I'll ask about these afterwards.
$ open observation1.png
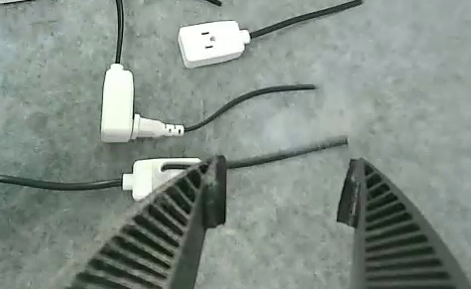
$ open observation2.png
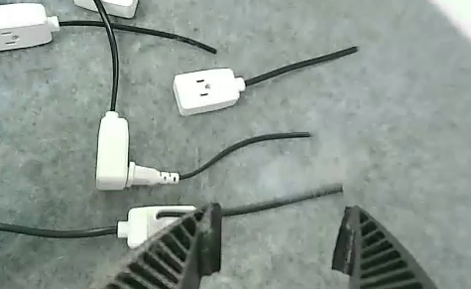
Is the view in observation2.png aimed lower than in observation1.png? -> no
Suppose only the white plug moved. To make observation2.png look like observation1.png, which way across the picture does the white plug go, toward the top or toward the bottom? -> toward the top
